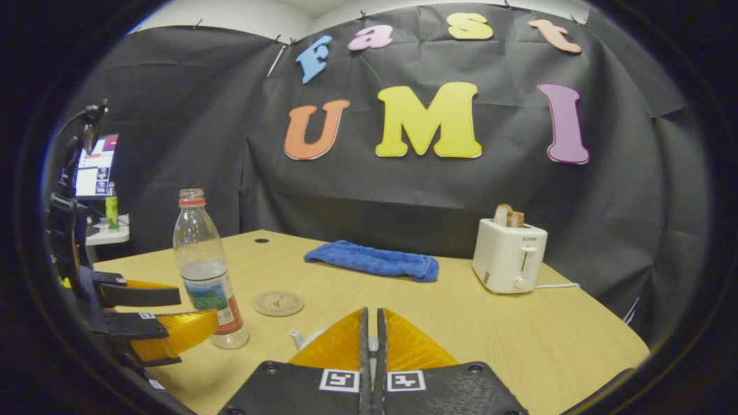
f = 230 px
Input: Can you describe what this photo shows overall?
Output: A robot gripper with orange fingers faces a light wooden table holding a clear bottle, a round coaster, a folded blue cloth and a white toaster with bread in it. Behind the table, a black sheet covers the wall, with colorful letters spelling "Fast UMI". Another gripper reaches in from the left, near the bottle.
Input: distance from the blue cloth at (x=374, y=260) to the round coaster at (x=277, y=302)? Round it. Spell it out.
Output: twelve inches
Input: What's the z-distance of the blue cloth at (x=374, y=260) from the camera? Round it. Spell it out.
Output: twenty-two inches
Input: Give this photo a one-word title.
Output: Robotics
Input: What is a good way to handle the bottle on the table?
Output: Grip it gently around the body and keep it upright, since it has no cap on and could spill.
Input: I need to know: is the white toaster at (x=509, y=256) over 40 inches from the camera? Reply YES or NO.
Output: NO
Input: 6.8 inches: is the round coaster at (x=277, y=302) farther than that from the camera? Reply YES or NO.
Output: YES
